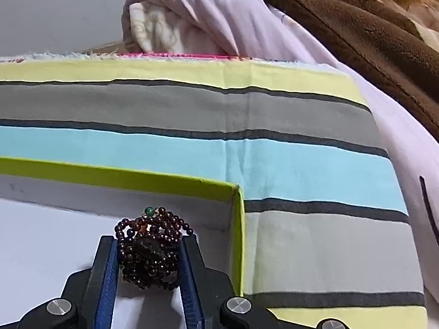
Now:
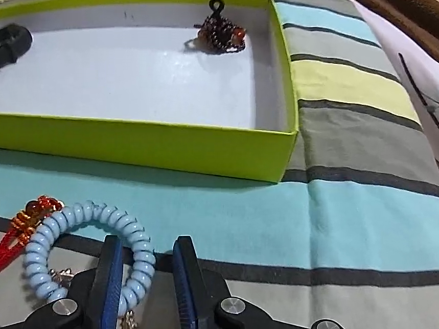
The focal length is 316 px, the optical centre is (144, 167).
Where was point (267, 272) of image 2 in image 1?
out of view
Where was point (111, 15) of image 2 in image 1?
out of view
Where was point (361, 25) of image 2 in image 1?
[382, 170]
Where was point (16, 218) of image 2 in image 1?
out of view
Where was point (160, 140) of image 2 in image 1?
out of view
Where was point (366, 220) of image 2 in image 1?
out of view
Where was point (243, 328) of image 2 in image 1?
on the gripper
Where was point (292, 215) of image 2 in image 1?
out of view
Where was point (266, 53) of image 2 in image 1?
hidden
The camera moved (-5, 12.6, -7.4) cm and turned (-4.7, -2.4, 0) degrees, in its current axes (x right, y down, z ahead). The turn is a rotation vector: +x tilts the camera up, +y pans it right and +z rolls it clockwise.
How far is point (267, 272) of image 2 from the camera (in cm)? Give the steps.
In image 1: out of view, so can't triangulate
Depth by eye ≈ 11.8 cm
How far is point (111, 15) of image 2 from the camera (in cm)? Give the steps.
In image 1: out of view, so can't triangulate
Depth by eye ≈ 24.6 cm
